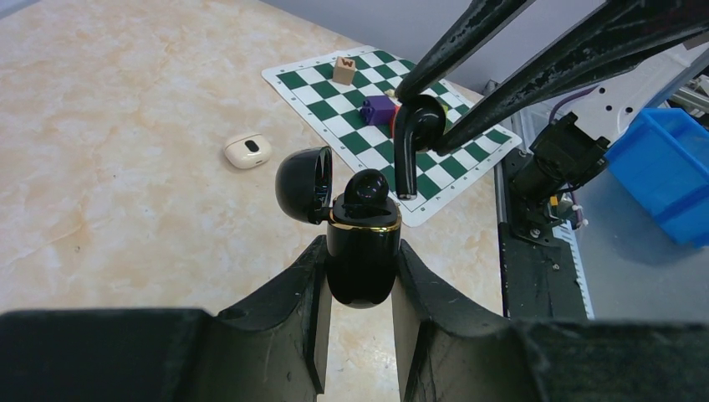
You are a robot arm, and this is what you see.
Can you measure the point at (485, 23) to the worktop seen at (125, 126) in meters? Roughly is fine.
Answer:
0.45 m
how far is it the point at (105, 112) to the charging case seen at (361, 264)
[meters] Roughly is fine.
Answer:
0.45 m
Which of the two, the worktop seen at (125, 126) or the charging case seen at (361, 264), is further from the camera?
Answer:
the worktop
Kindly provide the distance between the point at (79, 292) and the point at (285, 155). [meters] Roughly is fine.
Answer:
0.26 m
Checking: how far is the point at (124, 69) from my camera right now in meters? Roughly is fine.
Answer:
0.47 m
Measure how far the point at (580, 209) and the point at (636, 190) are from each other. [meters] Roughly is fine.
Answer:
0.17 m
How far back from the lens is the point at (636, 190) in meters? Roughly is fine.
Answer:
0.66 m
